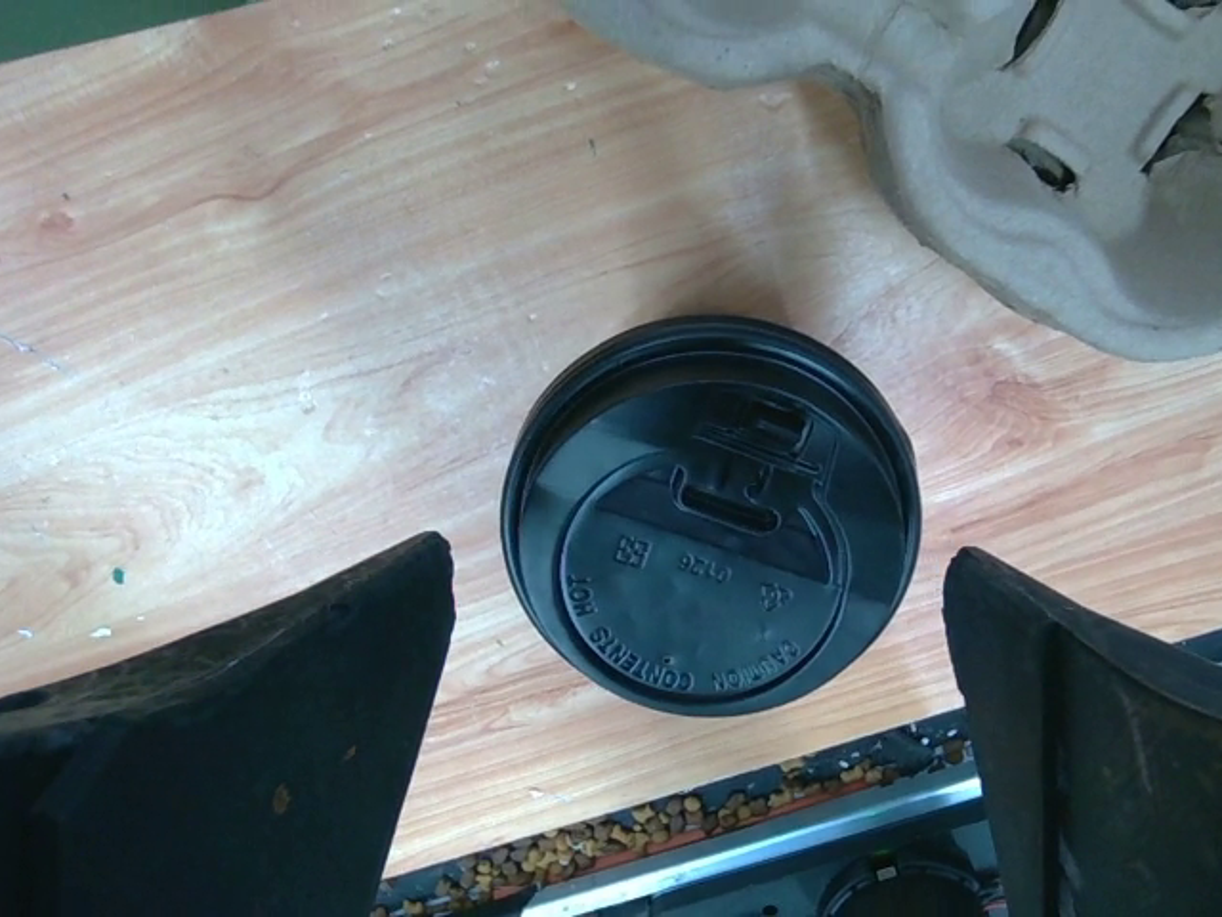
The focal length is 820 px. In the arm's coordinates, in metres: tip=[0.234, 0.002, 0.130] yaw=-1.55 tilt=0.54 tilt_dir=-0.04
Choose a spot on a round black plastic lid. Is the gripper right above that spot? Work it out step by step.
Round black plastic lid: at (711, 516)
Spot straight below the gripper: (697, 517)
Offset right in the image ≈ 0.003 m
Offset up in the image ≈ 0.000 m
Image right, in the arm's axes = (cos(yaw), sin(yaw)) = (cos(-1.55), sin(-1.55)) = (0.021, -1.000)
Image up, in the arm's axes = (-sin(yaw), cos(yaw)) = (1.000, 0.021)
Move = offset right * image right + offset up * image up = 0.003 * (0.021, -1.000) + 0.000 * (1.000, 0.021) = (0.000, -0.003) m
New position = tip + move = (0.234, 0.002) + (0.000, -0.003) = (0.234, -0.001) m
Distance to move = sqrt(0.000^2 + (-0.003)^2) = 0.003 m
Lined up (within 0.02 m)? 0.003 < 0.02, so yes
